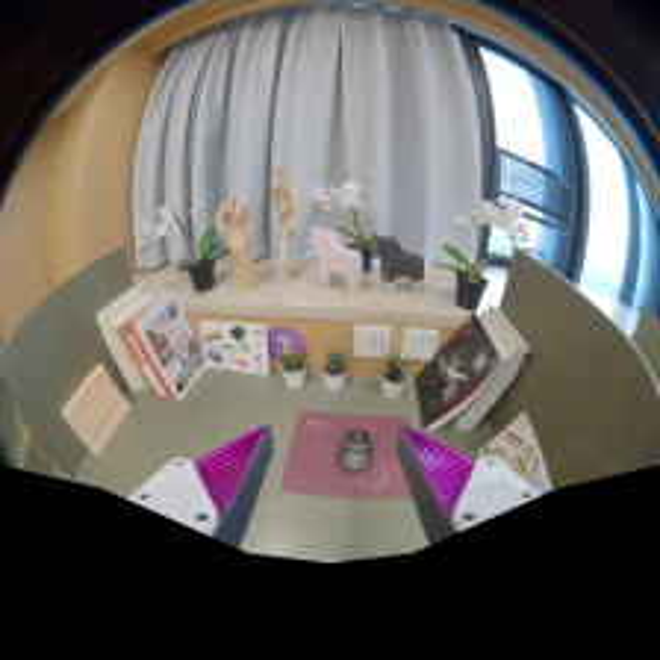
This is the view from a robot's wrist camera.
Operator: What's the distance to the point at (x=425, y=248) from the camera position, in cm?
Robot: 83.8 centimetres
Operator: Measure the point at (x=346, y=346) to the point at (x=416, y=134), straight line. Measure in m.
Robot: 0.784 metres
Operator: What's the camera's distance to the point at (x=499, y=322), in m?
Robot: 0.481 metres
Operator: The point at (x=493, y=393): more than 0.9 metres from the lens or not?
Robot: no
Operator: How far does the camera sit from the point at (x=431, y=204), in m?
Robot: 0.760 metres
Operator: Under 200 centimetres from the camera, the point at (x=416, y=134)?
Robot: yes
